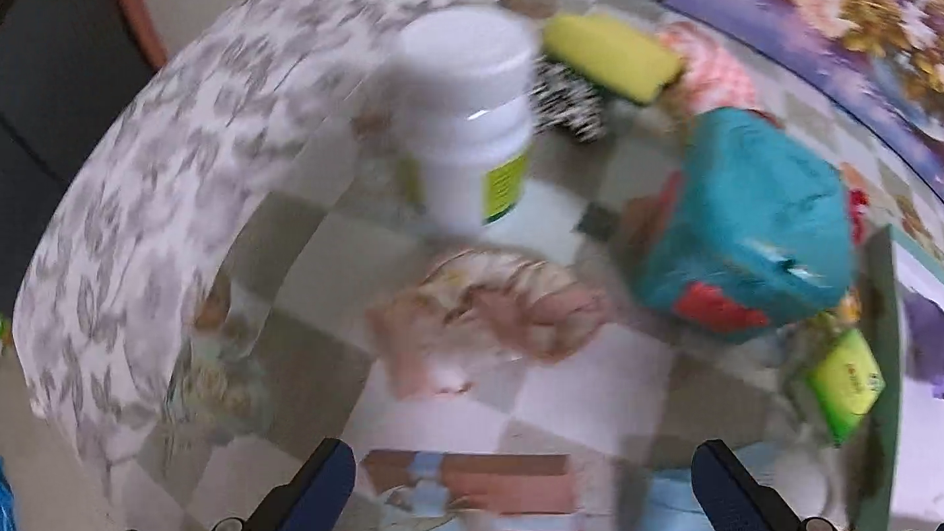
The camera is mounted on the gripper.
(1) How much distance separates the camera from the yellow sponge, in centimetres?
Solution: 18.9cm.
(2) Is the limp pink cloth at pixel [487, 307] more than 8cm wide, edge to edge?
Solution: No.
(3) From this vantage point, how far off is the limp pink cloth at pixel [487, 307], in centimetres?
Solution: 16.2cm.
